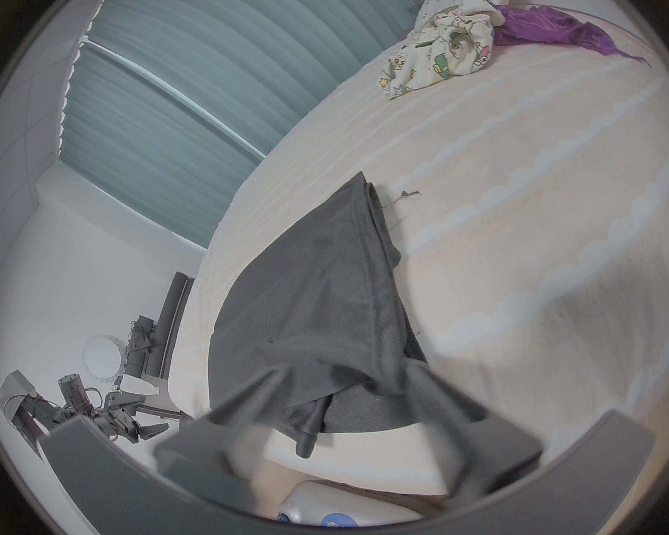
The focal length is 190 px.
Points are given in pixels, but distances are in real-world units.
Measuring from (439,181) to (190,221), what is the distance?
8.404ft

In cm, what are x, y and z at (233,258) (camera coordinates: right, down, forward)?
(-27.0, -2.3, 48.2)

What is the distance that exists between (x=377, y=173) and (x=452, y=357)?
20.1cm

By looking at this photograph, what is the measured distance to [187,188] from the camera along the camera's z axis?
1595 mm

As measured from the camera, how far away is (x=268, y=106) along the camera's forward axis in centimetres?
114.5

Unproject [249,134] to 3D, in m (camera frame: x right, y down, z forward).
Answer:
(-0.697, -1.082, 1.296)

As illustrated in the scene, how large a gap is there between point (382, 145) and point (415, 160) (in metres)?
0.077

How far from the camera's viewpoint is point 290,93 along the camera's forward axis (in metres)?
1.086

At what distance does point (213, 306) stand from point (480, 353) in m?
0.528

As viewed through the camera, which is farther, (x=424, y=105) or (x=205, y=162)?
(x=205, y=162)

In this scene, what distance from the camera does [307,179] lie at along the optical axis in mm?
360

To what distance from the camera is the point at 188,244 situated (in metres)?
2.092

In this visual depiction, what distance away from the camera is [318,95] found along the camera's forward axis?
3.661 feet

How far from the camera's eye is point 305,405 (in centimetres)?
13.0

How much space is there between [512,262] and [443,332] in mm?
58

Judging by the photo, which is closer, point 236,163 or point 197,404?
point 197,404

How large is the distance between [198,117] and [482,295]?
77.77 inches

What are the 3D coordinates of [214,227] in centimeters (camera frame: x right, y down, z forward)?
(-143.6, -47.0, 205.8)

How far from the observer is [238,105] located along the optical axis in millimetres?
1094

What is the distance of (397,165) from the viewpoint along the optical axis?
0.627 feet

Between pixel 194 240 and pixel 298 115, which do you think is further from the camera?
pixel 194 240

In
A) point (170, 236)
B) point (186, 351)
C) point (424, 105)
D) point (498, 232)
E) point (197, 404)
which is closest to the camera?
point (498, 232)

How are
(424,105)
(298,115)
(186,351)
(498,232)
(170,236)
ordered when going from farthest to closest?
(170,236), (298,115), (186,351), (424,105), (498,232)
